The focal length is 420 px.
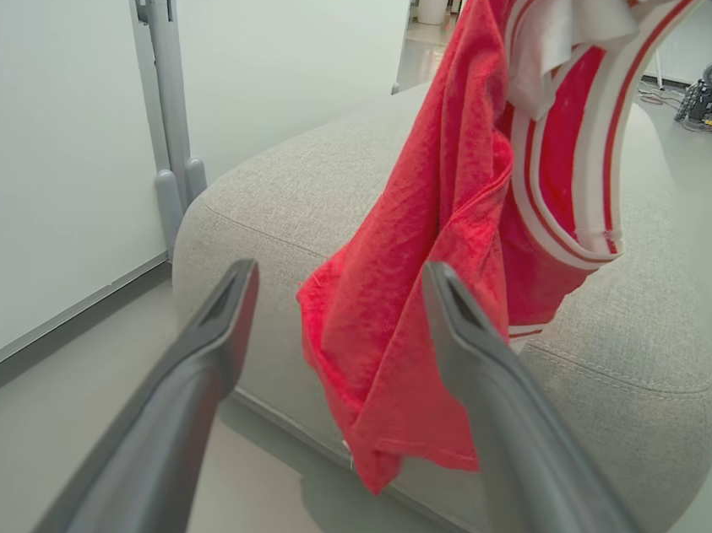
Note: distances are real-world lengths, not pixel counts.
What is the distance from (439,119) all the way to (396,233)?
0.193ft

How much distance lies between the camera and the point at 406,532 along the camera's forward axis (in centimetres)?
49.3

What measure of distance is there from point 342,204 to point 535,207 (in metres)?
0.24

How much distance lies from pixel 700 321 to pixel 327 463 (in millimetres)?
431

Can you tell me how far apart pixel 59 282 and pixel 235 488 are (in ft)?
1.27

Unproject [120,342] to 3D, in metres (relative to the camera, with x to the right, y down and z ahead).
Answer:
(-0.386, 0.126, 0.648)

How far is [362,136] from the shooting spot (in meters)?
0.54

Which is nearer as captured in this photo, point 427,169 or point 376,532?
point 427,169

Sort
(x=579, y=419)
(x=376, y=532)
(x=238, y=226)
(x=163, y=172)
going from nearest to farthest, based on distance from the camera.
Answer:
(x=579, y=419) → (x=238, y=226) → (x=376, y=532) → (x=163, y=172)

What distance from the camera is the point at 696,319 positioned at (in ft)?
1.06

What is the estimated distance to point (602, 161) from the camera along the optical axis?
177 mm

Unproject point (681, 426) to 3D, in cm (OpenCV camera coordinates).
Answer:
(22.2, 11.0, 28.8)

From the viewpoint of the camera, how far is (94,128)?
0.53 metres

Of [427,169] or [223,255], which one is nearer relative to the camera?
[427,169]

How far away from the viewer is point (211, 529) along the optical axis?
0.46 m

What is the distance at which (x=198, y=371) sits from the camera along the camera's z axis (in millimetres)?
70

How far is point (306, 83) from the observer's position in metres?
0.96

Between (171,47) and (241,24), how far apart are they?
6.52 inches

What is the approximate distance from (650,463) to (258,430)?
443mm

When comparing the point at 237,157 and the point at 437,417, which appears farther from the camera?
the point at 237,157

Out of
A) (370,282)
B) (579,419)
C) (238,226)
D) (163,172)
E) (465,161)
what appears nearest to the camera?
(465,161)

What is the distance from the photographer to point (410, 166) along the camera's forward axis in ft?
0.64

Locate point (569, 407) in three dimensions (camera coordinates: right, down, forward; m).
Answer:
(0.155, 0.102, 0.306)
